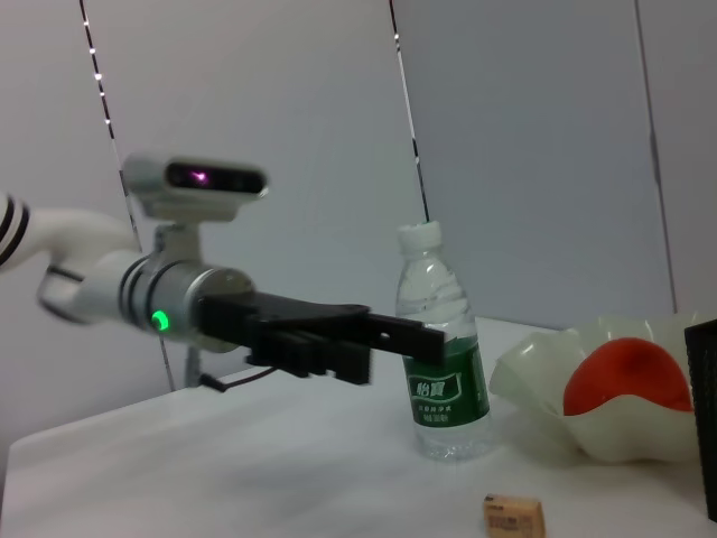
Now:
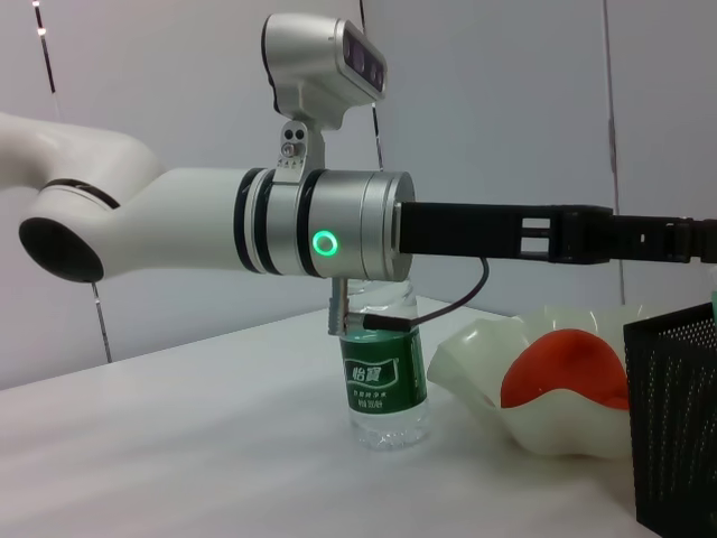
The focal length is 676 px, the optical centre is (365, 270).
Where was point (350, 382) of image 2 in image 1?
[414, 398]
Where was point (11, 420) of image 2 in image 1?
[90, 450]
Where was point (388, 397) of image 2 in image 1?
[452, 410]
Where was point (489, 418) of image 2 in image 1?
[554, 428]
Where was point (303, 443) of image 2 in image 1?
[371, 459]
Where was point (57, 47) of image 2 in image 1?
[117, 97]
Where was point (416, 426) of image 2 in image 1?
[481, 438]
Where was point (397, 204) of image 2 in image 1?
moved
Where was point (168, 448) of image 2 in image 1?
[243, 469]
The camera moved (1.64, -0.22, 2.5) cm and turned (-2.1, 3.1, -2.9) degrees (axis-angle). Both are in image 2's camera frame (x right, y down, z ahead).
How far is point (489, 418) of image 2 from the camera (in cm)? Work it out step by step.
Same point in image 1: (554, 428)
Lens distortion: small
Corrected for the turn = (554, 428) rotated by (2.1, -3.1, 2.9) degrees = (506, 408)
Parallax in x = 506 - 489 = 17 px
Pixels from centre = 506 - 365 = 141 px
Depth = (focal length · move right - pixels from centre · move ahead) / parallax = (676 · 1.64 - 141 · 2.5) / 17 = (1108.64 - 352.5) / 17 = 756.14 / 17 = 44.5 cm
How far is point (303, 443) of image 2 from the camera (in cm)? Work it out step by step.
Same point in image 1: (371, 459)
Lens distortion: small
Corrected for the turn = (371, 459) rotated by (2.1, -3.1, 2.9) degrees = (326, 432)
Parallax in x = 326 - 303 = 23 px
Pixels from centre = 326 - 365 = -39 px
Depth = (focal length · move right - pixels from centre · move ahead) / parallax = (676 · 1.64 - (-39) · 2.5) / 23 = (1108.64 - (-97.5)) / 23 = 1206.14 / 23 = 52.4 cm
